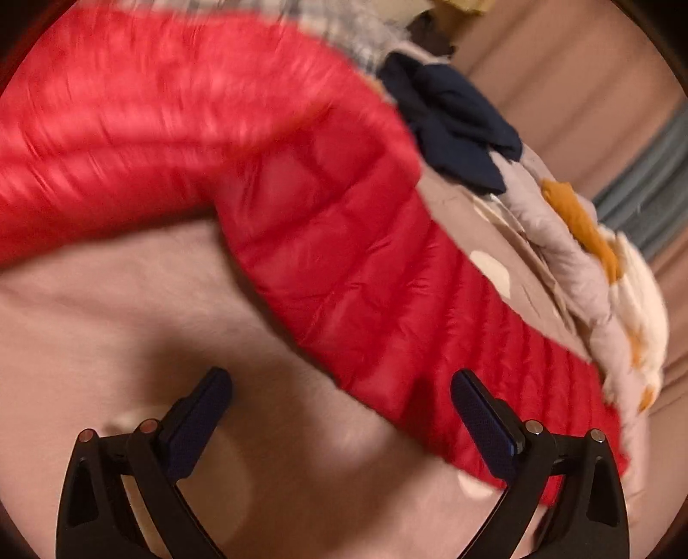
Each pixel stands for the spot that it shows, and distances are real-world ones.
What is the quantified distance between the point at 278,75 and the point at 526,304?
0.337 m

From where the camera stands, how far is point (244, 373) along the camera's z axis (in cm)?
11.6

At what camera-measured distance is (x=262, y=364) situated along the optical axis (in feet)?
0.400

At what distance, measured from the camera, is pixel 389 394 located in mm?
132

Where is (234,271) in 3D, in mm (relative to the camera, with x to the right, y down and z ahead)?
(-60, -13, 138)

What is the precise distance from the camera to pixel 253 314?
0.132 metres

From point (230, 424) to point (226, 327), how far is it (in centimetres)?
4.8

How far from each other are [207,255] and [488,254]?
284mm

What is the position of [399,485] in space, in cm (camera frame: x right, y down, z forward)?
(3.1, 10.6, 11.7)

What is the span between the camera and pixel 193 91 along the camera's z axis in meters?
0.087

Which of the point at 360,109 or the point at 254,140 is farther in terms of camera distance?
the point at 360,109

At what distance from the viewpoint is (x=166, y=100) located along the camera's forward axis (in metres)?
0.078

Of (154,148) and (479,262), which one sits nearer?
(154,148)

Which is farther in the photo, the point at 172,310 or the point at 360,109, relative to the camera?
the point at 360,109

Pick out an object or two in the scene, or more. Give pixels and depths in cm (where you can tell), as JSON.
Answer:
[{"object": "checked grey cloth", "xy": [356, 38]}, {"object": "pinkish bedcover", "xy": [107, 310]}, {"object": "dark navy garment", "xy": [455, 125], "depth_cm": 32.9}, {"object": "red quilted puffer jacket", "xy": [180, 142], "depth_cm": 8.7}]

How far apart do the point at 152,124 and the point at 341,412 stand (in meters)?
0.169

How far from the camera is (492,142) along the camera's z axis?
0.356m

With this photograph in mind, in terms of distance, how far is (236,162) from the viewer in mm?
106
